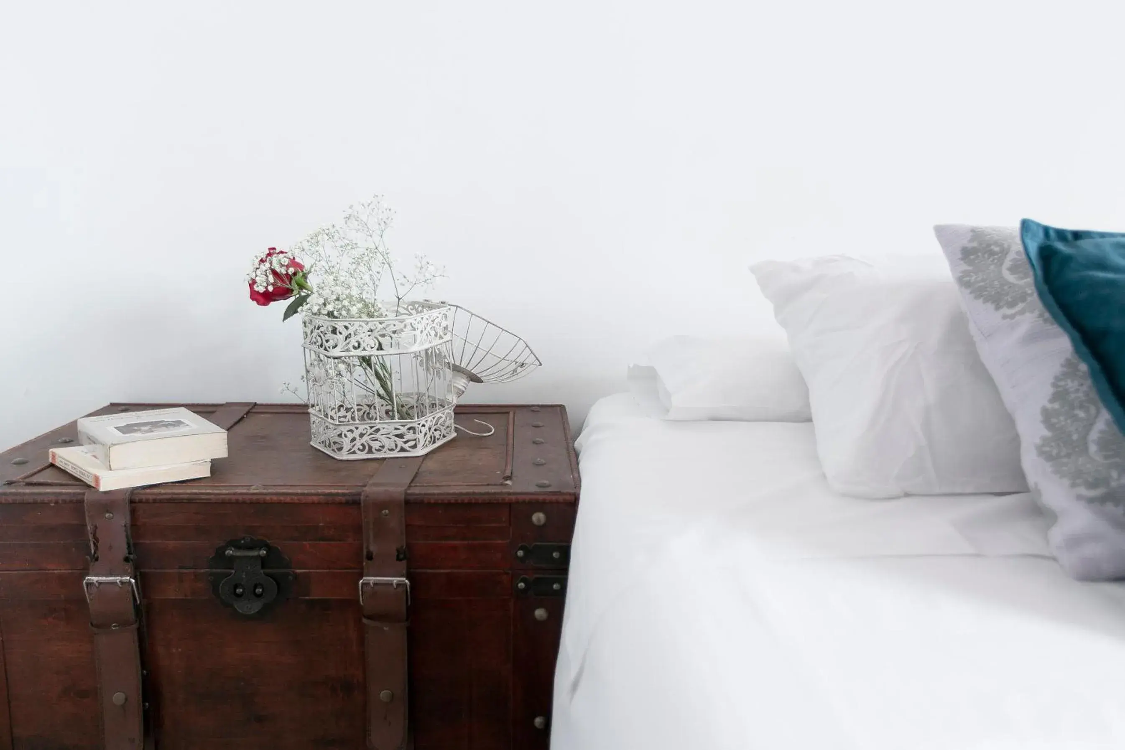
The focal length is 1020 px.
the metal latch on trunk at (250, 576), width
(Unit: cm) Roughly 9.8 cm.
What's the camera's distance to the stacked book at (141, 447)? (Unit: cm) The camera is 128.0 cm from the stacked book at (141, 447).
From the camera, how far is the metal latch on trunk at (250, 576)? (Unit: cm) Maybe 127.9 cm.
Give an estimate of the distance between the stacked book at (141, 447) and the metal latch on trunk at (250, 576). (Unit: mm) Roughly 212 mm in a straight line.
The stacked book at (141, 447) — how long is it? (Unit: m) 0.223 m, roughly.
